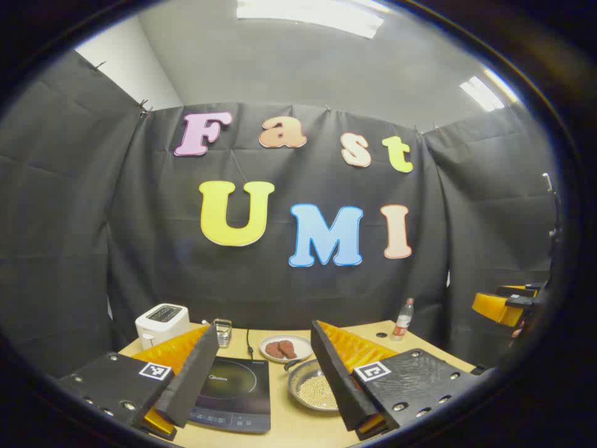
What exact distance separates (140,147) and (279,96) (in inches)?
54.65

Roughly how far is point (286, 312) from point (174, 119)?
4.507 ft

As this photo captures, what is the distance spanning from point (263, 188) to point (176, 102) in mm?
1606

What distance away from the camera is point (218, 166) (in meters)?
0.887

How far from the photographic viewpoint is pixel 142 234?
0.772 m

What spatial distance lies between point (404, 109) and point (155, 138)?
88.38 inches

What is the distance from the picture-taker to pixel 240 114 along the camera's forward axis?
938 mm

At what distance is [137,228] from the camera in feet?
2.519

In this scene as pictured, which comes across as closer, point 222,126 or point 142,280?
point 142,280

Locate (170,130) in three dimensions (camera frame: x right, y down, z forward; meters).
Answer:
(-0.699, -0.620, 0.847)

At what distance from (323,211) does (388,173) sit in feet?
1.668

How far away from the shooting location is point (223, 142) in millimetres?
903

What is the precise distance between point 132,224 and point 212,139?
0.668m

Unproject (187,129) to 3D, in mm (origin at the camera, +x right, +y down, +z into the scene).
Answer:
(-591, -611, 869)

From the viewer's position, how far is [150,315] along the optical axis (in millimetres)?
462

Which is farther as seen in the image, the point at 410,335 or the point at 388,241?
the point at 388,241

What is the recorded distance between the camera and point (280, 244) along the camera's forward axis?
2.975 feet

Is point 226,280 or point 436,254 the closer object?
point 226,280

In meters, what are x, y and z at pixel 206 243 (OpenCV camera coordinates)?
(-0.422, 0.102, 0.840)

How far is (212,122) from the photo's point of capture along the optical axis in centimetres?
91.1

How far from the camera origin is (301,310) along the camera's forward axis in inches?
35.21
